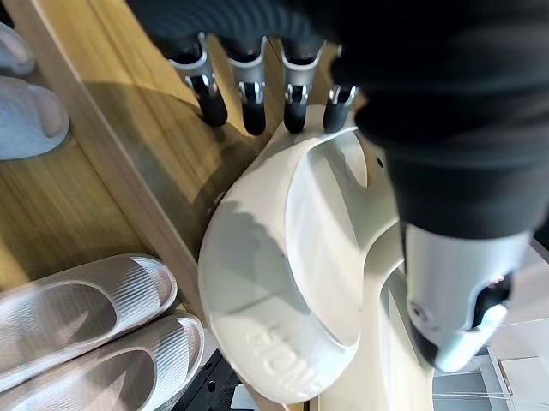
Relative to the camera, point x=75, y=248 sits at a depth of 378 mm.
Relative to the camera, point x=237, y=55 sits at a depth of 103 mm.
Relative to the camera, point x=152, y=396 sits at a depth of 335 mm.
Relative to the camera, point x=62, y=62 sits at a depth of 112 mm.
